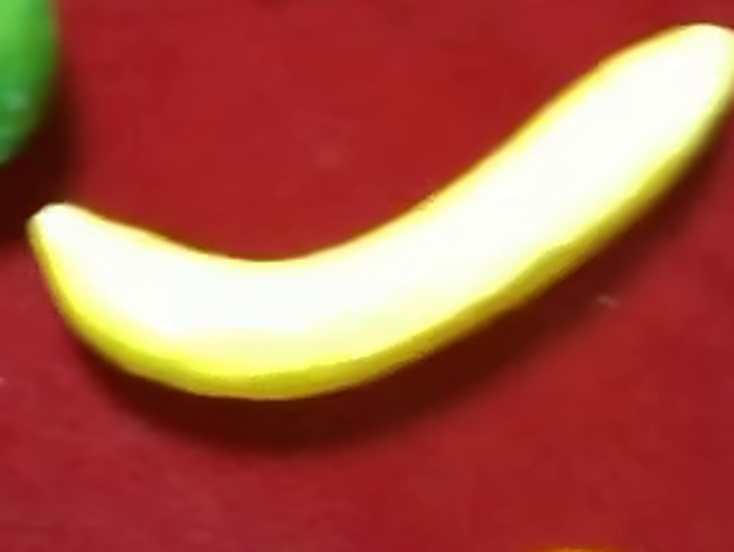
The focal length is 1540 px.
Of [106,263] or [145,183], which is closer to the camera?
[106,263]

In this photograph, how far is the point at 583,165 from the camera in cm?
39.5

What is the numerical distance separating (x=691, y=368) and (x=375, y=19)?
0.420 feet

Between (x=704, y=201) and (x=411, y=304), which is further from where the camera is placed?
(x=704, y=201)

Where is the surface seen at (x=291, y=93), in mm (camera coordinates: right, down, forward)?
(-21, -50, 424)

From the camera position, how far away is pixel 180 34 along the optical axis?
1.388ft

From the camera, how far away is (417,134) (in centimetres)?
42.6

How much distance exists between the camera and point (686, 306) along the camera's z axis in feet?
1.398

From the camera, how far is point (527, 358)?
418 mm

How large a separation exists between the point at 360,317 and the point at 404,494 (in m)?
0.055

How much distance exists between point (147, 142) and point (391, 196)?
0.068 metres

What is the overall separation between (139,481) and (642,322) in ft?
0.462

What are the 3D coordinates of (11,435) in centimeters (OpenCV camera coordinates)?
(-9.2, 4.1, 39.6)

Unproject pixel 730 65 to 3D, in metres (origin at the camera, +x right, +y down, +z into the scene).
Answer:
(0.095, -0.056, 0.414)

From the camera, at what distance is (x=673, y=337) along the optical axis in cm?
42.4

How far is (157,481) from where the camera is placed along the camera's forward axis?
0.399 metres

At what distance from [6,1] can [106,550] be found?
0.140 m

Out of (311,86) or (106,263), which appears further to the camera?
(311,86)

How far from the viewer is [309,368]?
37.8 cm

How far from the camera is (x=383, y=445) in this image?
408mm

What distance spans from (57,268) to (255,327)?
52 millimetres
